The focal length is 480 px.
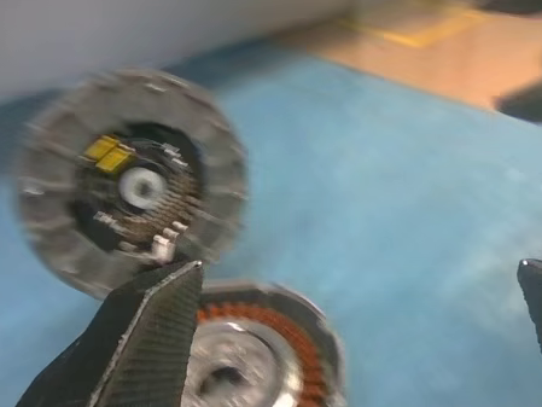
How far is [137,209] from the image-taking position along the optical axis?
198mm

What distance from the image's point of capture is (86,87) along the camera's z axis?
19.0 centimetres

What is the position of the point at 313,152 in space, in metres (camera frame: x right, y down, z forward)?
(0.032, -0.037, 0.354)

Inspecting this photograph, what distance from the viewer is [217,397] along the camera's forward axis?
163 millimetres

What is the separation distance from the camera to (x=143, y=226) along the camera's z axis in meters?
0.198

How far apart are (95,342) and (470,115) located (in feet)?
1.221

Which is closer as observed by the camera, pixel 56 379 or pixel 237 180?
pixel 56 379

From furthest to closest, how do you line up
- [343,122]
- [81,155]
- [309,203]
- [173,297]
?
1. [343,122]
2. [309,203]
3. [81,155]
4. [173,297]

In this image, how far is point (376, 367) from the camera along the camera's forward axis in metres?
0.198

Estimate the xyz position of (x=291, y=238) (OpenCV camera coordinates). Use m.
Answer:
(0.012, 0.021, 0.277)

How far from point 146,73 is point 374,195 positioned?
0.545 ft

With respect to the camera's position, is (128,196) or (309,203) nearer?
(128,196)

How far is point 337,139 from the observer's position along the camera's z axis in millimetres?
368

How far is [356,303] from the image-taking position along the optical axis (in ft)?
0.754

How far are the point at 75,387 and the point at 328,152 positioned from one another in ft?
0.992

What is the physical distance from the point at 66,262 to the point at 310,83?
1.088 ft

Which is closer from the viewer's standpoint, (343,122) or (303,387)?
(303,387)

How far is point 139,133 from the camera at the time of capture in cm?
19.9

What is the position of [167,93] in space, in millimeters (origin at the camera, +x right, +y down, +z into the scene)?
(-41, -43, 195)

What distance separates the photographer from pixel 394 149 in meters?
0.348

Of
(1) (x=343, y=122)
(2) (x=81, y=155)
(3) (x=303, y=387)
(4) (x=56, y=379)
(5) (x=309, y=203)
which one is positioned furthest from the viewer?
(1) (x=343, y=122)

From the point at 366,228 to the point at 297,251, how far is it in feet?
0.146

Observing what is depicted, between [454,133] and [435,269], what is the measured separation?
0.153m
